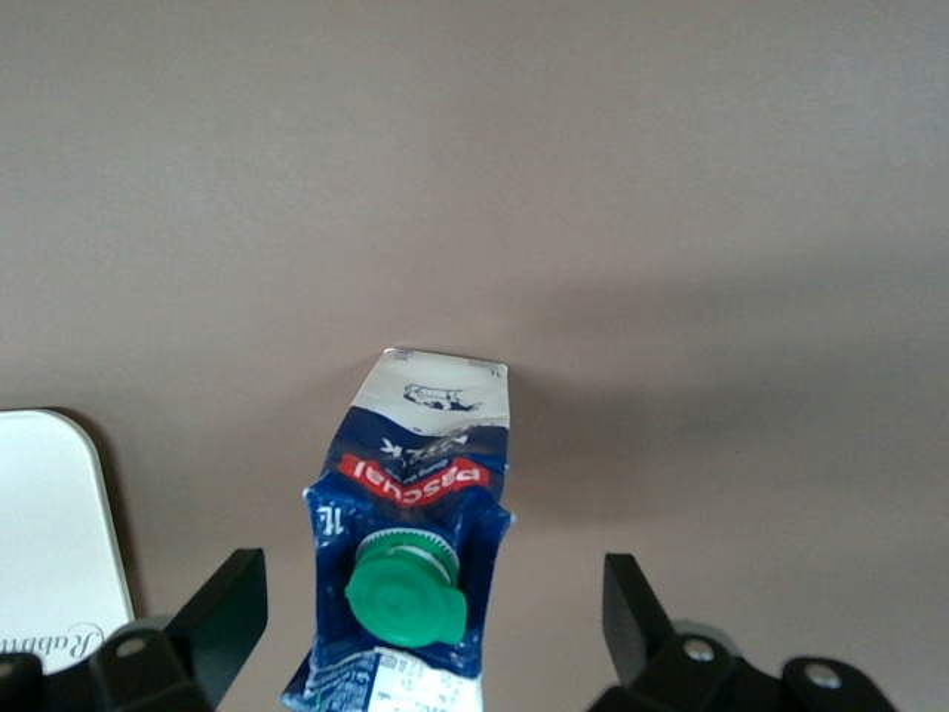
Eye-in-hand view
1. How far left/right must the TCP travel to sit in line with the milk? Answer in a sentence.
To line the gripper up with the milk, it needs to move 1 centimetre left.
2. up or down in the cam view to aim at the milk
Answer in a sentence.
In my own camera frame, to point at the milk I have to go up.
